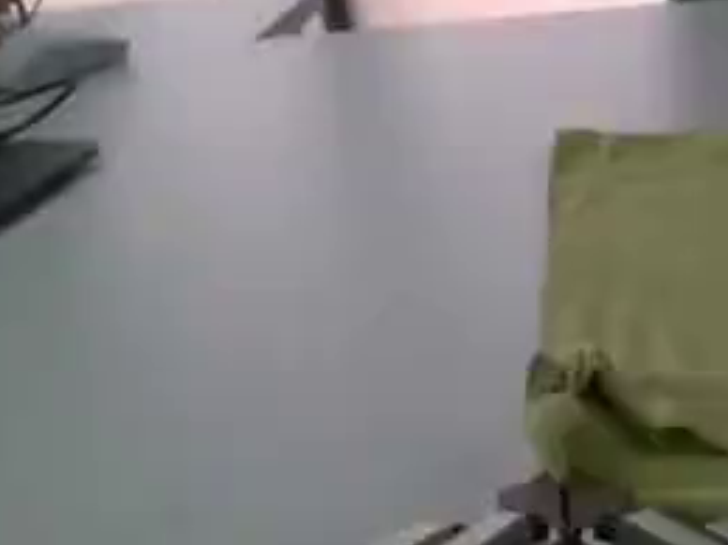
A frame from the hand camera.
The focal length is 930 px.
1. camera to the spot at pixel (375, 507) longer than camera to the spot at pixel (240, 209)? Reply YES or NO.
NO
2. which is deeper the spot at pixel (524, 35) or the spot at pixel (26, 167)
spot at pixel (524, 35)
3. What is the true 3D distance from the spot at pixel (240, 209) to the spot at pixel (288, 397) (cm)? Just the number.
17.2
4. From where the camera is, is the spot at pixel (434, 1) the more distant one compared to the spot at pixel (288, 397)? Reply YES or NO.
YES
